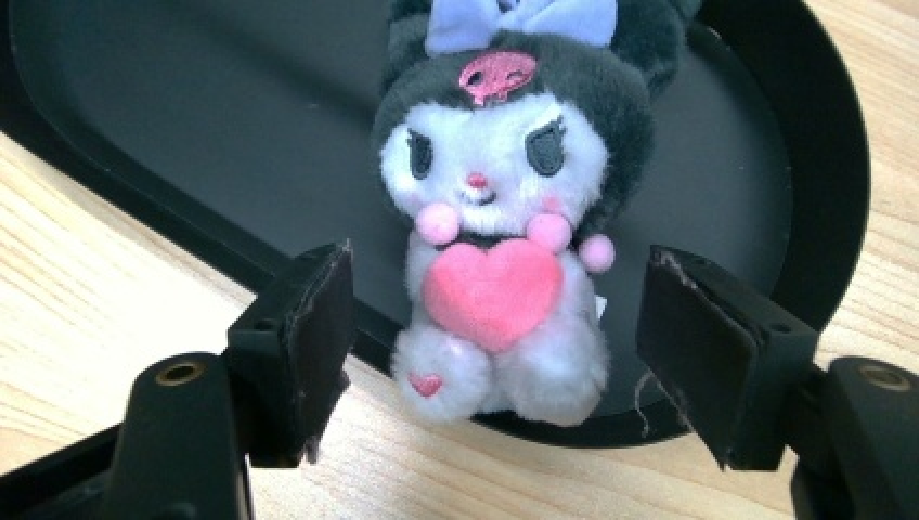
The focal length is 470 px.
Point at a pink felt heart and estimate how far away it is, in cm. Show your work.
Position in the image: (488, 289)
Endpoints: (436, 261), (548, 314)
Size in the image = sqrt((548 - 436)^2 + (314 - 261)^2) = 124 px
Actual size ≈ 2.7 cm
Distance from the camera = focal length * actual size / size in the image = 470 * 2.7 / 124 = 10.2 cm
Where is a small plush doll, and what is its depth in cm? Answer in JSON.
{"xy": [525, 79], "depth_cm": 10.9}
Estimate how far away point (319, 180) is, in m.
0.159
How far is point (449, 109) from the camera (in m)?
0.112
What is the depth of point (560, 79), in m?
0.108
